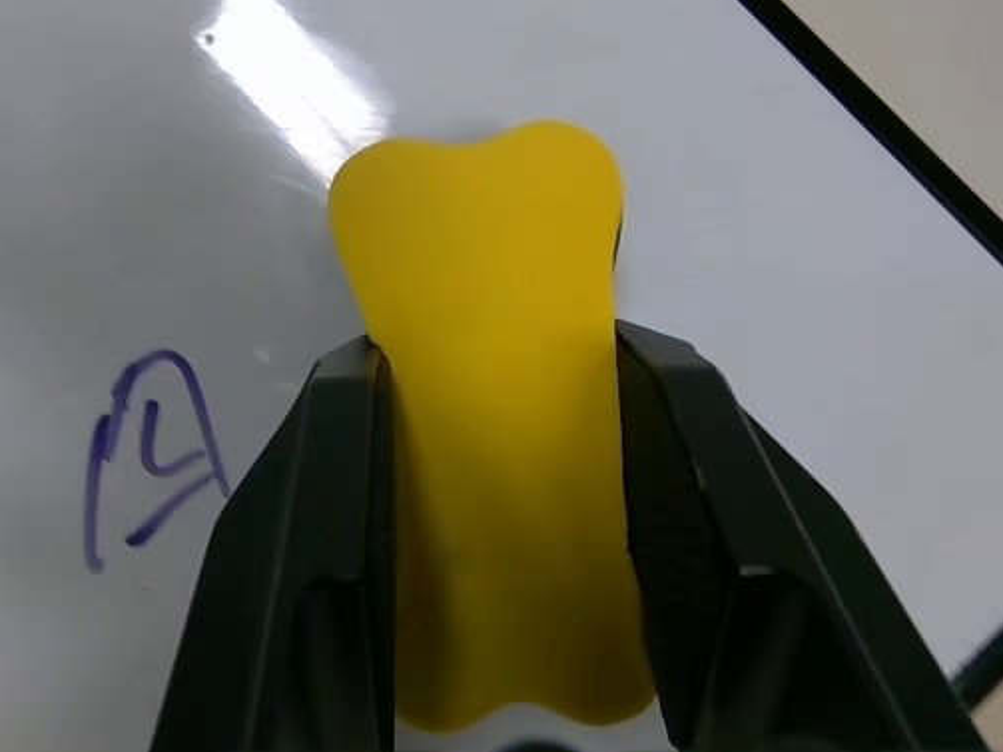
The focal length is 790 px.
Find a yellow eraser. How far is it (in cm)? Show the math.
Position in the image: (475, 248)
Opposite edges: (472, 144), (507, 704)
Size in the image = sqrt((507 - 472)^2 + (704 - 144)^2) = 561 px
True size: about 6.2 cm
Distance = focal length * true size / size in the image = 790 * 6.2 / 561 = 8.7 cm
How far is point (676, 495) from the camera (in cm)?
7.1
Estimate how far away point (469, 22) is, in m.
0.122
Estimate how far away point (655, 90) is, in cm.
12.0
